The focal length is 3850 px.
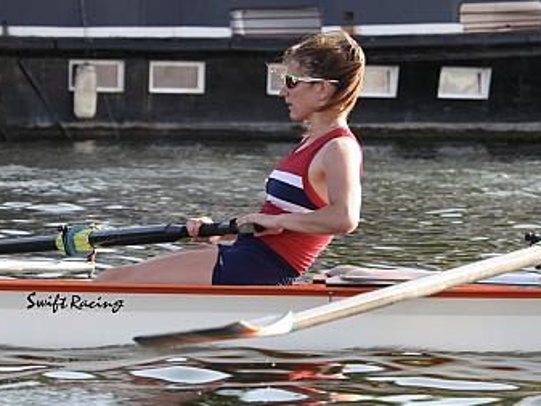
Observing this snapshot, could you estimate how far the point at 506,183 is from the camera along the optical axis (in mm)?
34446

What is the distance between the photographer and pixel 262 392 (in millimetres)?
16158

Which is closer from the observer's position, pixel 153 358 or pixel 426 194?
pixel 153 358

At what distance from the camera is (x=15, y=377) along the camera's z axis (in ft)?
54.3

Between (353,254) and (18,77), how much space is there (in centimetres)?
1631

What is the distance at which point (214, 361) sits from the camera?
17.4 metres

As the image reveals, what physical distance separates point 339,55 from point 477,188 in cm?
1703

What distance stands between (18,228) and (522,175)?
9353mm

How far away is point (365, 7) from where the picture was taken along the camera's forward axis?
1623 inches

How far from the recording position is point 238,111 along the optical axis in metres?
41.6

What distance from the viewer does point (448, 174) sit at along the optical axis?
118 feet

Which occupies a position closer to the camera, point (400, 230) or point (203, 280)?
point (203, 280)

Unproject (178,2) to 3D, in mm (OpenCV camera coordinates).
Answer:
(-976, -2140, 41051)

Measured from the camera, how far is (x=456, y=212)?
98.7 feet

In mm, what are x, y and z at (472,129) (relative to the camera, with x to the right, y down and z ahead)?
(2195, -801, 41758)

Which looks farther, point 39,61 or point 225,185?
point 39,61

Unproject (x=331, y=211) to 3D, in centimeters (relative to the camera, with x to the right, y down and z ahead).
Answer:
(27, 4, 1679)

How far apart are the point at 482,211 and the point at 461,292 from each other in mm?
12864

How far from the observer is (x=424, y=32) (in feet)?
135

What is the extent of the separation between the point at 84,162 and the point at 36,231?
994 cm

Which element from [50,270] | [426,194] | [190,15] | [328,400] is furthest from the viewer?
[190,15]

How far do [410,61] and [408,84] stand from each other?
38cm

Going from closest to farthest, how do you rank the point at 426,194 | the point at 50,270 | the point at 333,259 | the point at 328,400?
1. the point at 328,400
2. the point at 50,270
3. the point at 333,259
4. the point at 426,194
